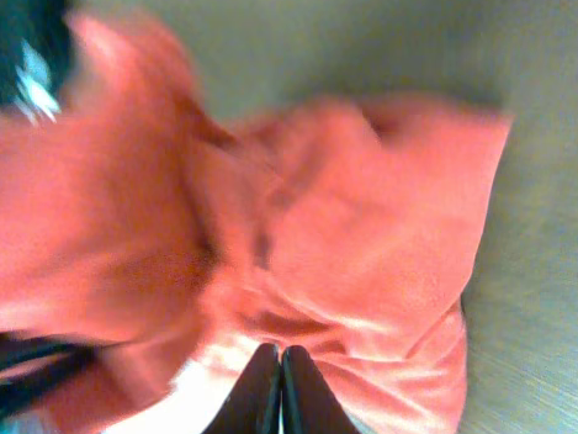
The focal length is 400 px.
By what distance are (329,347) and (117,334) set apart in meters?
0.10

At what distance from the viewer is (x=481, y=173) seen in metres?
0.17

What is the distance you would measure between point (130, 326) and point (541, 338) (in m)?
0.18

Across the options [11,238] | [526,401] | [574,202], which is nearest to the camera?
[11,238]

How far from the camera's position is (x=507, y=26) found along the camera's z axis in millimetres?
171

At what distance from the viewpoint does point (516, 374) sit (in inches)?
7.26

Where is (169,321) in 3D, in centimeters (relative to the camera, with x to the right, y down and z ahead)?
(-5.5, 4.7, 18.1)

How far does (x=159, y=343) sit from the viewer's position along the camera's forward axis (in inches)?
7.02

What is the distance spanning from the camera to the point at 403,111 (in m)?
0.19

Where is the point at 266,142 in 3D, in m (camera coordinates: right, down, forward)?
(-0.011, -0.038, 0.204)

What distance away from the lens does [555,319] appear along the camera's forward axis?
6.76 inches

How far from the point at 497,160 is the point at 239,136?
0.395 feet

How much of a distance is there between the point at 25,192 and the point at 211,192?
82 mm

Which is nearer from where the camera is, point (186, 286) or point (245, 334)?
point (186, 286)

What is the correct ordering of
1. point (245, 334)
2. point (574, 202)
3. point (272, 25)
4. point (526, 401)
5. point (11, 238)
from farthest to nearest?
point (272, 25) → point (245, 334) → point (526, 401) → point (574, 202) → point (11, 238)

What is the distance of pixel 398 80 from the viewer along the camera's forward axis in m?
0.21

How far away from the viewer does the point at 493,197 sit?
0.18m

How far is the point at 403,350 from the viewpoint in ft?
0.62

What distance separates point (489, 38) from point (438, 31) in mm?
25

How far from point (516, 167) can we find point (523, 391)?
0.10 m

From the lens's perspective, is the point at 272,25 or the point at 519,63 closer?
the point at 519,63

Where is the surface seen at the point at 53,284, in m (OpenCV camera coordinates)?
(-0.087, 0.025, 0.145)

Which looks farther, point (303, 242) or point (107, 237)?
point (303, 242)
